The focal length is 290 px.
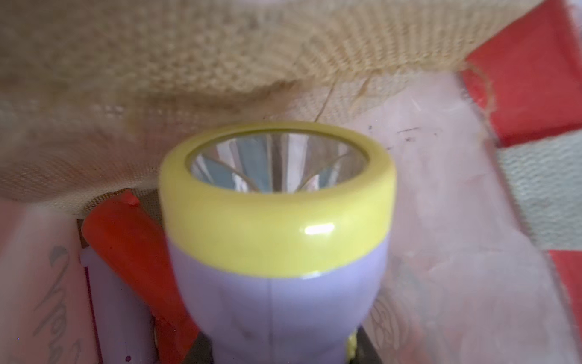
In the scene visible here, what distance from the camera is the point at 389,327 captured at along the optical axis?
0.624 feet

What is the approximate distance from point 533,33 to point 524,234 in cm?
7.1

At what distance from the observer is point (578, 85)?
9.1cm

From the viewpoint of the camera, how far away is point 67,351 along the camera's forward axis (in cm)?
15.7

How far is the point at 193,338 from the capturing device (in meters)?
0.151

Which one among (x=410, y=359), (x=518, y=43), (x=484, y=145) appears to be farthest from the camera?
(x=410, y=359)

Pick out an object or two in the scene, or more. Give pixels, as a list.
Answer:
- lilac flashlight [275, 284]
- red flashlight [137, 247]

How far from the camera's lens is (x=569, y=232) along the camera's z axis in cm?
10.8

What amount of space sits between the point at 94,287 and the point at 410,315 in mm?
203

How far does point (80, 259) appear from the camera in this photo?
0.183 m

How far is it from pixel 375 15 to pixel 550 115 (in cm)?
7.8

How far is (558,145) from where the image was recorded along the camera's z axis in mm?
100

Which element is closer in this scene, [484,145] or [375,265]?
[375,265]

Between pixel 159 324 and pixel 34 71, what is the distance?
0.186 meters

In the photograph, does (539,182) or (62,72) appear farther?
(539,182)

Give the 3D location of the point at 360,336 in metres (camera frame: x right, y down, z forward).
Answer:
(0.020, 0.042, 0.085)

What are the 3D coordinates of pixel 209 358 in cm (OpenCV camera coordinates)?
(-2.2, 4.4, 7.7)

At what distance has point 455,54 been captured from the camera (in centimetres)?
9.6
